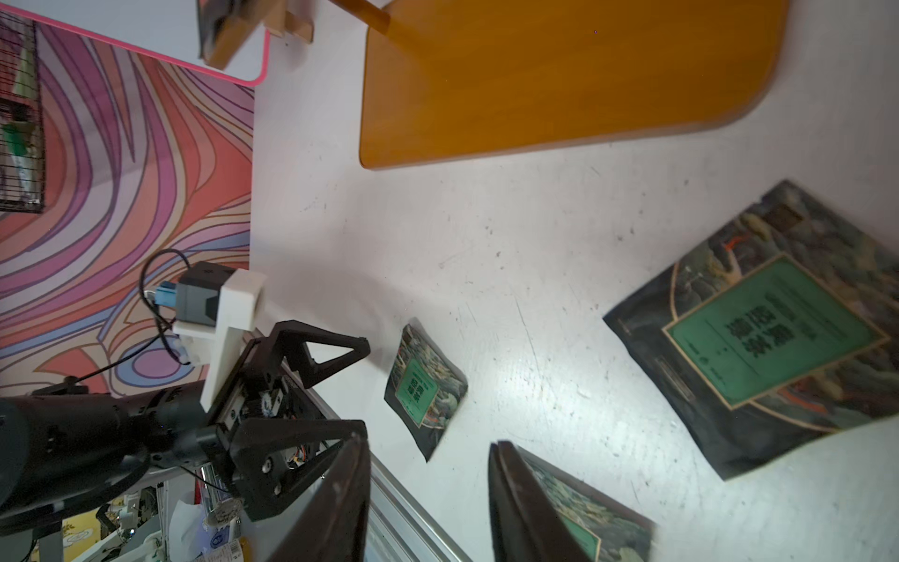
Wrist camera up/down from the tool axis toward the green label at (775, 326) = up
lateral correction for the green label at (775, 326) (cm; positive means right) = 13.5
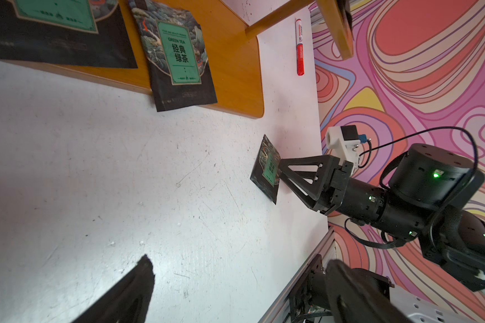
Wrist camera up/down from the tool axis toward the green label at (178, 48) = up
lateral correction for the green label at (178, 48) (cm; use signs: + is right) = -5.8
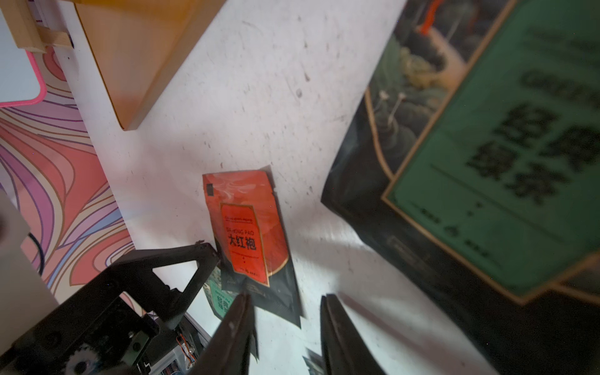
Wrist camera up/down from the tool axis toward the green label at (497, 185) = up
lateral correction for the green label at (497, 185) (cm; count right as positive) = 4.7
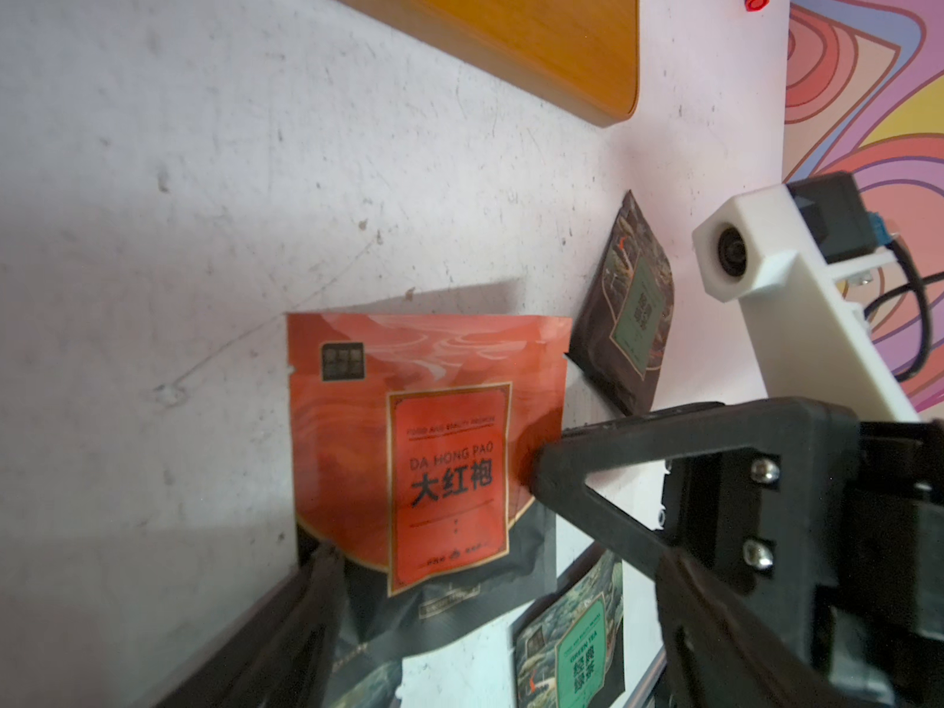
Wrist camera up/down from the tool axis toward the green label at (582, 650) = down
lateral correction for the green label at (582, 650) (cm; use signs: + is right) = 3.7
